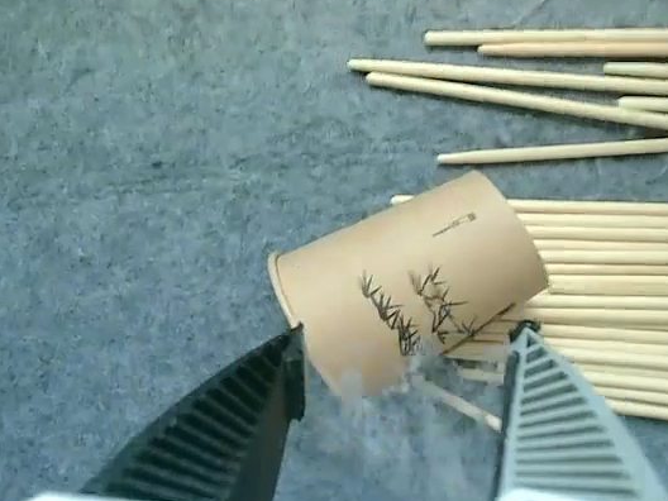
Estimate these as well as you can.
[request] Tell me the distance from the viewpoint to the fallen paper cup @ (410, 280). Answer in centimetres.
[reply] roughly 19.5 centimetres
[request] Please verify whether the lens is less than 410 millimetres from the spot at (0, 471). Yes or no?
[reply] yes
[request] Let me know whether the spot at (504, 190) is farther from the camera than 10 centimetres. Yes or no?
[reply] yes
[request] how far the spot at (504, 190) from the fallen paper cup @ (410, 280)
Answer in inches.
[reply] roughly 3.3 inches
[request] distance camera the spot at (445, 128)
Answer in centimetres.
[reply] roughly 26.0 centimetres
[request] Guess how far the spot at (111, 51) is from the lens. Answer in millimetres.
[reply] roughly 289 millimetres
